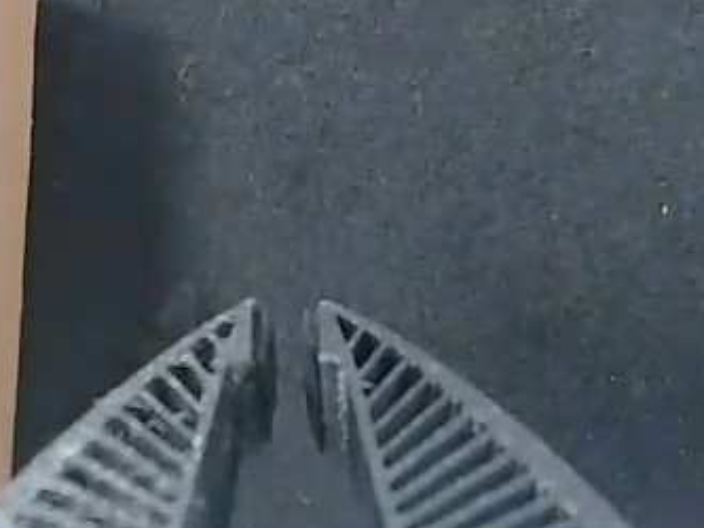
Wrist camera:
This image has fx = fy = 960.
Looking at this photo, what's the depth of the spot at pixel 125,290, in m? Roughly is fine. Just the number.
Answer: 0.18
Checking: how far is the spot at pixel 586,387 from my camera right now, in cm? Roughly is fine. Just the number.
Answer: 17
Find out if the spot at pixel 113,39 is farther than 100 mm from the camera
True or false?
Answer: true
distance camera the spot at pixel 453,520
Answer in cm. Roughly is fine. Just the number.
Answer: 9
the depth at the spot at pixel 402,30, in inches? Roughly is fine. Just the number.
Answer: 8
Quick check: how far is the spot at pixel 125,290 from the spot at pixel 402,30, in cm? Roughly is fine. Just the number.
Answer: 8
